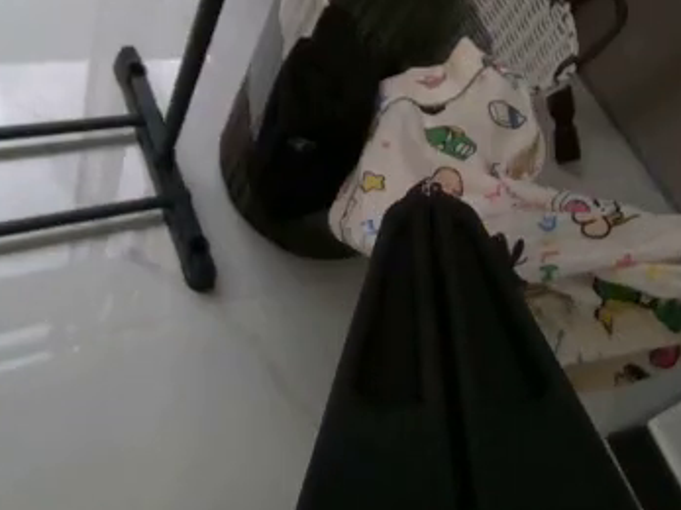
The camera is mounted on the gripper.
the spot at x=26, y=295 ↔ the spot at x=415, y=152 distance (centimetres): 55.4
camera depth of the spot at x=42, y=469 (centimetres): 73.0
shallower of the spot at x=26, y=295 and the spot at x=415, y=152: spot at x=415, y=152
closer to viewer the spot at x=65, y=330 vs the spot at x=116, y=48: spot at x=65, y=330
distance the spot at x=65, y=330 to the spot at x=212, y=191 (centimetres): 29.7
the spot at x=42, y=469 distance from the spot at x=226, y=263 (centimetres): 34.7
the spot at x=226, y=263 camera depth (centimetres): 93.7
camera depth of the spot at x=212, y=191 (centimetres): 98.3
